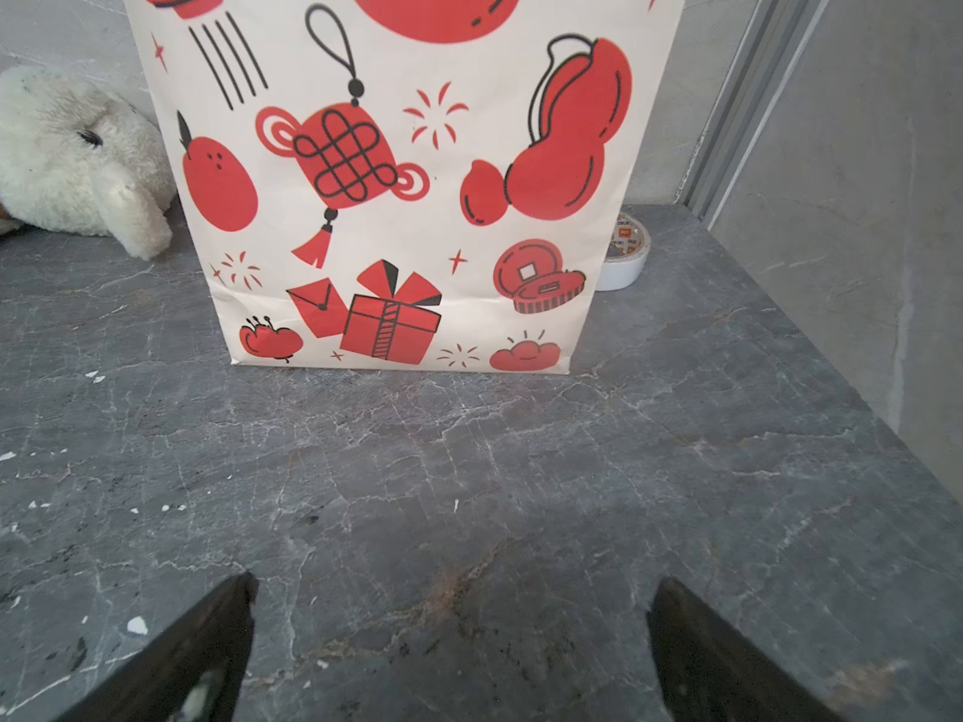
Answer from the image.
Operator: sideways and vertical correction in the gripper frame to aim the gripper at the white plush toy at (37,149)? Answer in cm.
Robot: Left: 28.7 centimetres; up: 8.5 centimetres
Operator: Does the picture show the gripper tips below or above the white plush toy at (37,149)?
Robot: Below
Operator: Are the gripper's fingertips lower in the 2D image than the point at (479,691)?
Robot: No
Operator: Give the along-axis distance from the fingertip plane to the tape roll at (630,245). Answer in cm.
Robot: 28.3 centimetres
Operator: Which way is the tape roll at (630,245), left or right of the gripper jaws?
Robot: Right
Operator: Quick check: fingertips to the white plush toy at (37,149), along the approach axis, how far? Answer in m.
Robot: 0.257 metres
